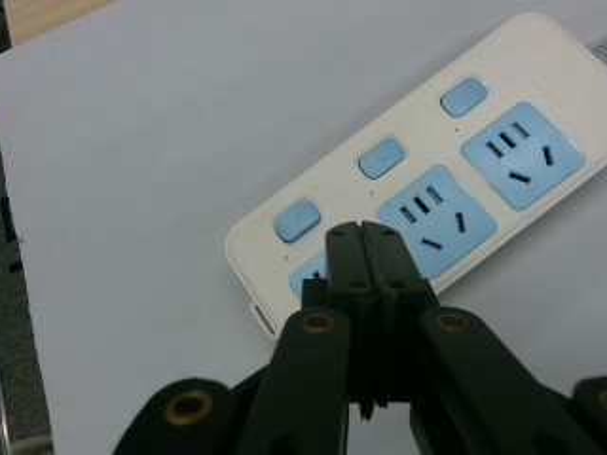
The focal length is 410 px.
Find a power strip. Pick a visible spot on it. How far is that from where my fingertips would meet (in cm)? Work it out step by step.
Where the fingertips would meet: pixel (361, 255), depth ≈ 11.4 cm
Power strip: pixel (533, 57), depth ≈ 16.5 cm
Ahead = object depth − fingertip depth = 16.5 − 11.4 = 5.1 cm
Right of the fingertips ≈ 7.4 cm
Down from the fingertips ≈ -7.6 cm
Distance = √(ahead² + right² + down²) = √(5.1² + 7.4² + (-7.6)²) = 11.8 cm
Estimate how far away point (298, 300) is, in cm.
15.7
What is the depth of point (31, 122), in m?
0.237
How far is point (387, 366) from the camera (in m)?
0.080
